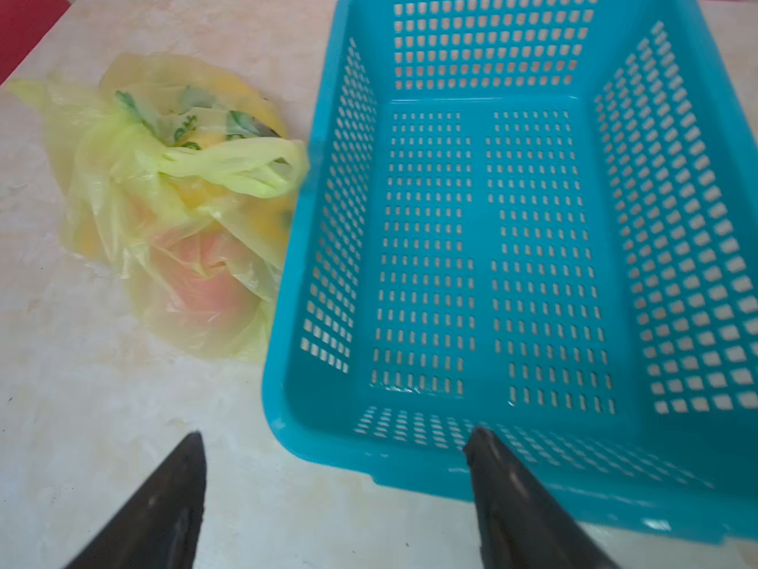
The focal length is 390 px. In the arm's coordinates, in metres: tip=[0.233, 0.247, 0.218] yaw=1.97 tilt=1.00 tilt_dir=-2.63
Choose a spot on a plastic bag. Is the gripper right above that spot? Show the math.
Plastic bag: at (179, 168)
Where the gripper would land: (372, 466)
Error right in the picture ≈ -0.109 m
Error up in the picture ≈ 0.148 m
Picture right, in the arm's axes = (cos(yaw), sin(yaw)) = (cos(1.97), sin(1.97)) = (-0.389, 0.921)
Picture up, in the arm's axes = (-sin(yaw), cos(yaw)) = (-0.921, -0.389)
Move = error right × picture right + error up × picture up = -0.109 × (-0.389, 0.921) + 0.148 × (-0.921, -0.389) = (-0.094, -0.158) m
Goal = tip + move = (0.233, 0.247) + (-0.094, -0.158) = (0.139, 0.089) m
Distance to move = √((-0.094)² + (-0.158)²) = 0.184 m
Lined up (within 0.02 m)? 0.184 ≥ 0.02, so no
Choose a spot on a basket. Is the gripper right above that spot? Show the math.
Basket: at (548, 279)
Where the gripper would land: (372, 466)
Error right in the picture ≈ 0.136 m
Error up in the picture ≈ 0.124 m
Picture right, in the arm's axes = (cos(yaw), sin(yaw)) = (cos(1.97), sin(1.97)) = (-0.389, 0.921)
Picture up, in the arm's axes = (-sin(yaw), cos(yaw)) = (-0.921, -0.389)
Move = error right × picture right + error up × picture up = 0.136 × (-0.389, 0.921) + 0.124 × (-0.921, -0.389) = (-0.167, 0.077) m
Goal = tip + move = (0.233, 0.247) + (-0.167, 0.077) = (0.066, 0.324) m
Distance to move = √((-0.167)² + 0.077²) = 0.184 m
Lined up (within 0.02 m)? 0.184 ≥ 0.02, so no
